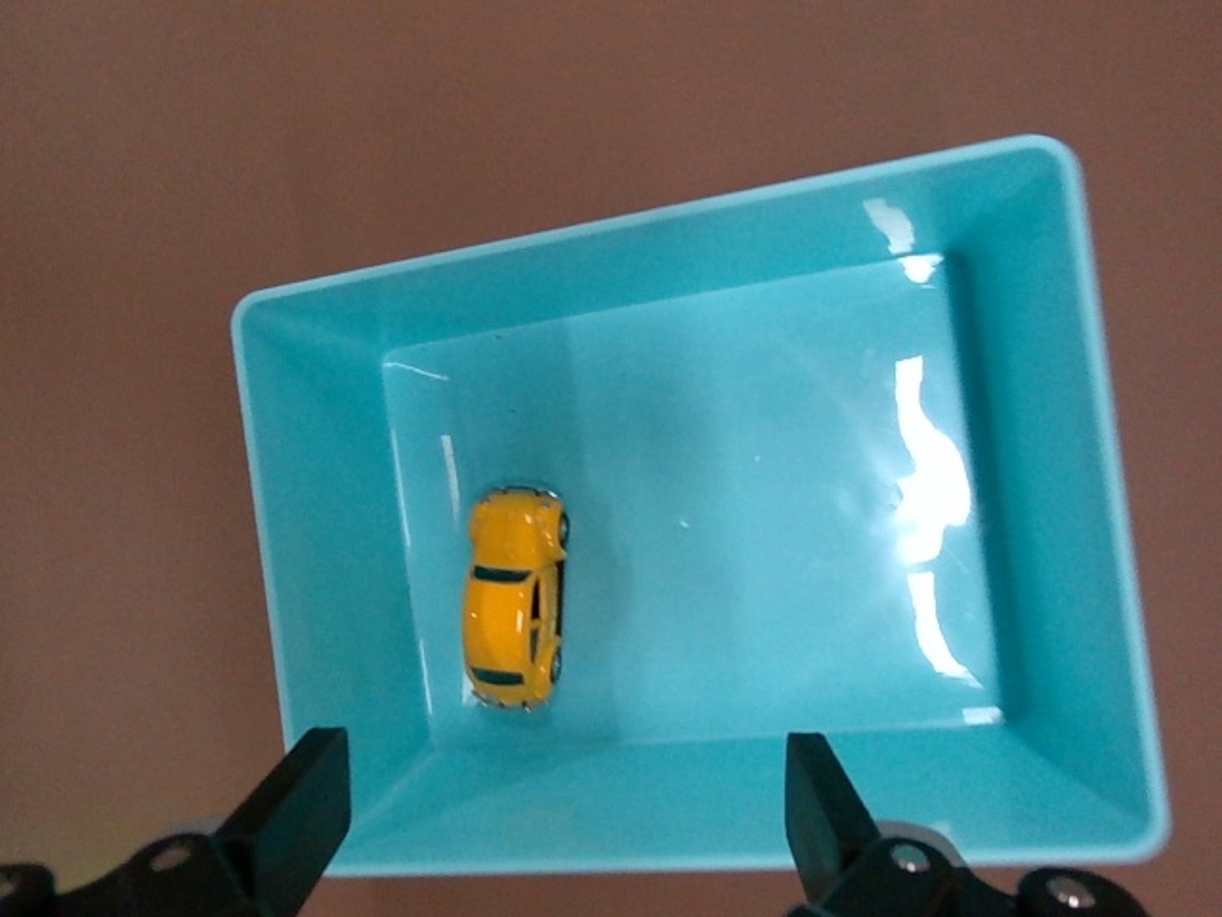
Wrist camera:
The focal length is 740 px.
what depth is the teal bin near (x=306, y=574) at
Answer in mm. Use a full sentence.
Looking through the camera, the teal bin near (x=306, y=574) is about 325 millimetres away.
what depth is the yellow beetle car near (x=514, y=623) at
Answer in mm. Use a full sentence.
Looking through the camera, the yellow beetle car near (x=514, y=623) is about 344 millimetres away.
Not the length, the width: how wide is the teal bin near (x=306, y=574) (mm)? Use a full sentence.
From the image, the width of the teal bin near (x=306, y=574) is estimated at 322 millimetres.
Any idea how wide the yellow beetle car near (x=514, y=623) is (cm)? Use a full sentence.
The yellow beetle car near (x=514, y=623) is roughly 5.0 centimetres across.
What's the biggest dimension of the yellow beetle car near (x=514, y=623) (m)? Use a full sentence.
From one end to the other, the yellow beetle car near (x=514, y=623) is roughly 0.108 metres.
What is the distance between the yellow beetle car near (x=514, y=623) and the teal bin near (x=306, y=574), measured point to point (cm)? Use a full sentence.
Measured point to point, the yellow beetle car near (x=514, y=623) and the teal bin near (x=306, y=574) are 9.5 centimetres apart.
